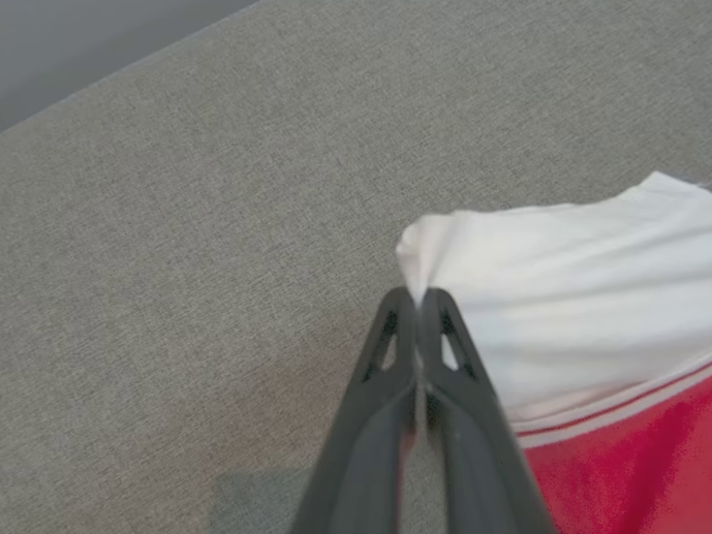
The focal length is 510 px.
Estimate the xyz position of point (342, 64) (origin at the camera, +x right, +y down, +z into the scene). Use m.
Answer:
(-0.007, -0.109, 0.276)

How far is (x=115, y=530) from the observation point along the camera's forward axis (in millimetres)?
220

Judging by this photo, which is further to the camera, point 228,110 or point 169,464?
point 228,110

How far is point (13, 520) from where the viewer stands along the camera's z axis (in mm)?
227

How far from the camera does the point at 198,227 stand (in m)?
0.255

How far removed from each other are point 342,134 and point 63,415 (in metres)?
0.179

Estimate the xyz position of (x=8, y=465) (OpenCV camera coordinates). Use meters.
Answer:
(-0.148, 0.085, 0.234)

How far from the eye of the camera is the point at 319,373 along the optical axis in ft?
0.740

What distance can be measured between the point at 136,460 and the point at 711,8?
1.219 feet

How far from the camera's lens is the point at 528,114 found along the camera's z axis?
250mm

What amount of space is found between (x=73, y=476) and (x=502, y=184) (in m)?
0.229

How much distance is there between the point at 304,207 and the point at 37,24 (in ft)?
1.384

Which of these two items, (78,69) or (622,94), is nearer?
(622,94)

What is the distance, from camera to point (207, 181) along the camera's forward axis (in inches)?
10.34

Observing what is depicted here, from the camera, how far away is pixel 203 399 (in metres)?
0.229

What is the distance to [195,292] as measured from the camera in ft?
0.802

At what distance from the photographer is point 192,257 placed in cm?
25.0

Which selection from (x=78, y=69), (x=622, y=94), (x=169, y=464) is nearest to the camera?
(x=169, y=464)

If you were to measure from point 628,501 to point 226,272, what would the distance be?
0.198 metres

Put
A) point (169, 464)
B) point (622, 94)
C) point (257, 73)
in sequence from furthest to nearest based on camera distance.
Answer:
point (257, 73) > point (622, 94) > point (169, 464)

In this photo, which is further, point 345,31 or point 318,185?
point 345,31

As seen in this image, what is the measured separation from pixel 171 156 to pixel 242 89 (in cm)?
5.1

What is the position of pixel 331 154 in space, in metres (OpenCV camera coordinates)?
(-0.012, -0.056, 0.257)
